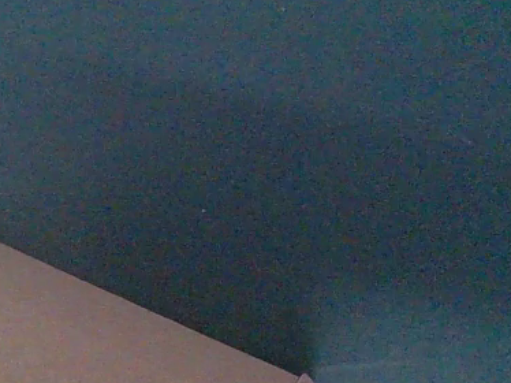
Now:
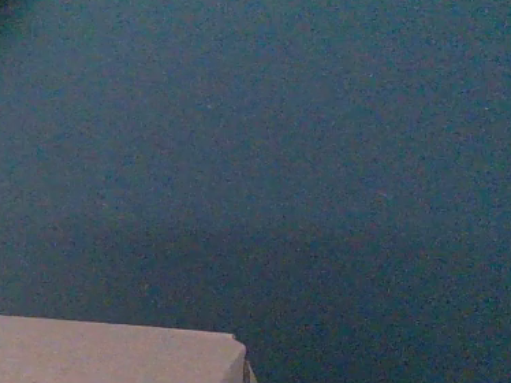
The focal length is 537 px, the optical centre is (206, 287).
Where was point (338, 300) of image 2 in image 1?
[392, 247]
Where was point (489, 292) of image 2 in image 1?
out of view
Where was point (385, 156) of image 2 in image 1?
[470, 93]
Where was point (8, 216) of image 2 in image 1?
[60, 117]
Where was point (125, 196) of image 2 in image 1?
[183, 107]
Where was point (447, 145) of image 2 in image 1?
out of view
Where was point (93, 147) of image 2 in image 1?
[150, 44]
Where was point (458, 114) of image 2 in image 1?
out of view
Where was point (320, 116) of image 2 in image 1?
[405, 35]
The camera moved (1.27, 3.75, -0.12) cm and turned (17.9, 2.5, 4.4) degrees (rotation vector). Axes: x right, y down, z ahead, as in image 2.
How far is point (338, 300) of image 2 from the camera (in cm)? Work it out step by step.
In image 1: (392, 247)
Lens distortion: small
With the camera's turn undone = (392, 247) rotated by (-17.9, -2.5, -4.4) degrees = (373, 403)
Parallax in y = 403 - 300 = 103 px
Pixels from centre = 403 - 287 = 116 px
Depth = (focal length * move down - pixels from centre * move ahead) / parallax = (537 * 3.75 - 116 * (-0.12)) / 103 = (2013.75 - (-13.92)) / 103 = 2027.67 / 103 = 19.7 cm
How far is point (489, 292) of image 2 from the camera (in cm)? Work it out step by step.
In image 1: out of view, so can't triangulate
Depth by eye: about 18.7 cm
